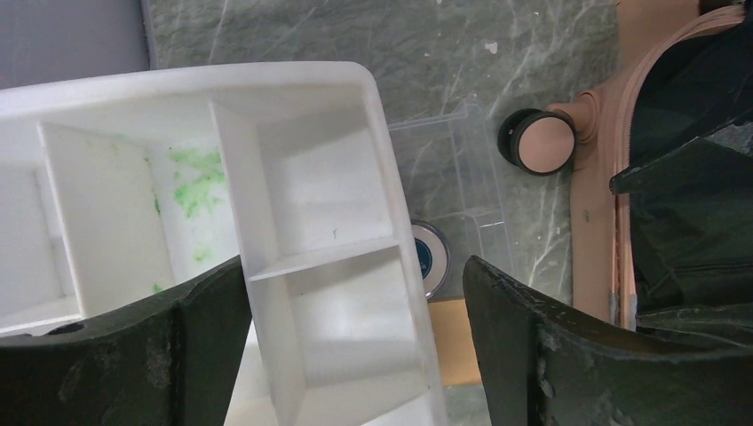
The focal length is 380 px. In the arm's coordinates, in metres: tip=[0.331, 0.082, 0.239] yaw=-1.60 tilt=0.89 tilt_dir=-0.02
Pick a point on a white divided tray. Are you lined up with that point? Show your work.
White divided tray: at (312, 177)
Spot straight below the gripper: (359, 260)
Gap right in the picture ≈ -0.023 m
Gap up in the picture ≈ 0.034 m
Picture right, in the arm's axes = (cos(yaw), sin(yaw)) = (cos(-1.60), sin(-1.60)) = (-0.029, -1.000)
Picture up, in the arm's axes = (-sin(yaw), cos(yaw)) = (1.000, -0.029)
Move = gap right × picture right + gap up × picture up = -0.023 × (-0.029, -1.000) + 0.034 × (1.000, -0.029) = (0.035, 0.022) m
New position = tip + move = (0.331, 0.082) + (0.035, 0.022) = (0.366, 0.104) m
Distance to move = √(0.035² + 0.022²) = 0.041 m
Lined up (within 0.02 m)? 0.041 ≥ 0.02, so no
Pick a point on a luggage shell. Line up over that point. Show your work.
Luggage shell: at (596, 231)
Spot straight below the gripper: (359, 260)
Gap right in the picture ≈ 0.178 m
Gap up in the picture ≈ 0.008 m
Picture right, in the arm's axes = (cos(yaw), sin(yaw)) = (cos(-1.60), sin(-1.60)) = (-0.029, -1.000)
Picture up, in the arm's axes = (-sin(yaw), cos(yaw)) = (1.000, -0.029)
Move = gap right × picture right + gap up × picture up = 0.178 × (-0.029, -1.000) + 0.008 × (1.000, -0.029) = (0.003, -0.178) m
New position = tip + move = (0.331, 0.082) + (0.003, -0.178) = (0.334, -0.096) m
Distance to move = √(0.003² + (-0.178)²) = 0.178 m
Lined up before the move (within 0.02 m)? 0.178 ≥ 0.02, so no
